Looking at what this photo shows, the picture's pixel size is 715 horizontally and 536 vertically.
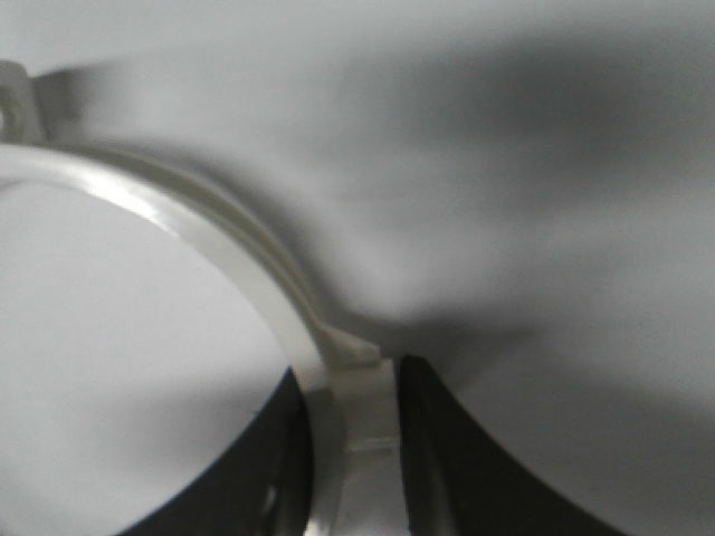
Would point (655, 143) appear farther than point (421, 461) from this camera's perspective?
Yes

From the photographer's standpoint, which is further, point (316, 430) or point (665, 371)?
point (665, 371)

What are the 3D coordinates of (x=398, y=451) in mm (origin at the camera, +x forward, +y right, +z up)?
(94, 8, -33)

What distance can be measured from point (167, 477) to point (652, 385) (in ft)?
0.372

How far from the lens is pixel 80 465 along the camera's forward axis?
139mm

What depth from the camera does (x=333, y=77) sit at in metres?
0.113

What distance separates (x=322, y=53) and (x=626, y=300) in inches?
3.16

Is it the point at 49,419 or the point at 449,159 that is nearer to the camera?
the point at 449,159

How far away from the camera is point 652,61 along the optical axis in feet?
0.344

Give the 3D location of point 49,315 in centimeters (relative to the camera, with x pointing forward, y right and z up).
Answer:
(13.1, -7.2, -1.4)

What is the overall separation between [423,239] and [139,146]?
0.064 metres

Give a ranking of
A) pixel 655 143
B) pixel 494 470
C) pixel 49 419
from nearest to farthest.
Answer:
pixel 494 470, pixel 655 143, pixel 49 419

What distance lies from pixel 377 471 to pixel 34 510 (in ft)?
0.292

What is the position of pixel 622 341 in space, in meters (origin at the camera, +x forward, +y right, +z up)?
(0.115, 0.056, -0.018)

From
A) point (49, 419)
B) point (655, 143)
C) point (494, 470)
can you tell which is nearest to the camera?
point (494, 470)

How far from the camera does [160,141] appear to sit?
119 millimetres

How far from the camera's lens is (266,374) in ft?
0.417

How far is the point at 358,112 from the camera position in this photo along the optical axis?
11.3 centimetres

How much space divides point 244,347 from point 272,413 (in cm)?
3.8

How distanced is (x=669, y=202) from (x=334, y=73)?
71mm

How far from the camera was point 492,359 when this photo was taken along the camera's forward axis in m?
0.118

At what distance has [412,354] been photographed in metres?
0.120

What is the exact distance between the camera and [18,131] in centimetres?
10.5
